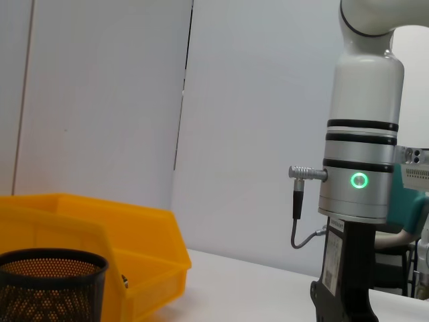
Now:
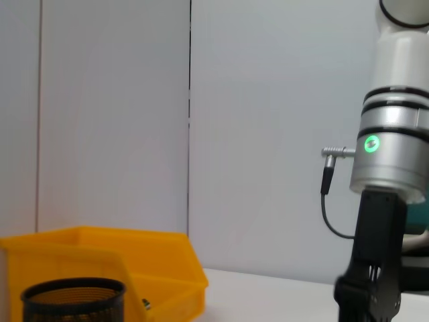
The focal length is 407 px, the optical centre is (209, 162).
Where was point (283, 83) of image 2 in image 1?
[285, 66]
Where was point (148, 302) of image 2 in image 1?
[126, 279]
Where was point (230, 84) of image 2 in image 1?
[230, 62]
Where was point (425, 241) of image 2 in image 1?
[401, 240]
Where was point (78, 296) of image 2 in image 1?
[54, 268]
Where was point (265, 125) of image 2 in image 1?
[262, 107]
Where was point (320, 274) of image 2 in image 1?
[301, 264]
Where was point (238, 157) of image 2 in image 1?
[231, 138]
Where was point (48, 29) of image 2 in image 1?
out of view
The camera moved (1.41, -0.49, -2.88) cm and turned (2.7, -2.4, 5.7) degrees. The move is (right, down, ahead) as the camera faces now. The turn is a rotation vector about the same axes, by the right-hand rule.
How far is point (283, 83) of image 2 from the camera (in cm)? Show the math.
Match in image 1: (285, 66)
Lens distortion: small
With the camera's turn undone = (285, 66) rotated by (-2.7, 2.4, -5.7) degrees = (293, 77)
Parallax in x = 293 - 283 = 10 px
Pixels from centre = 293 - 209 = 84 px
Depth = (focal length * move right - pixels from centre * move ahead) / parallax = (407 * 1.41 - 84 * (-2.88)) / 10 = (573.87 - (-241.92)) / 10 = 815.79 / 10 = 81.6 cm
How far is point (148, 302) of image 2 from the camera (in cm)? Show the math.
Match in image 1: (126, 279)
Lens distortion: small
With the camera's turn undone = (126, 279) rotated by (-2.7, 2.4, -5.7) degrees = (156, 306)
Parallax in x = 156 - 148 = 8 px, too small to triangulate
Estimated depth: about 52.4 cm
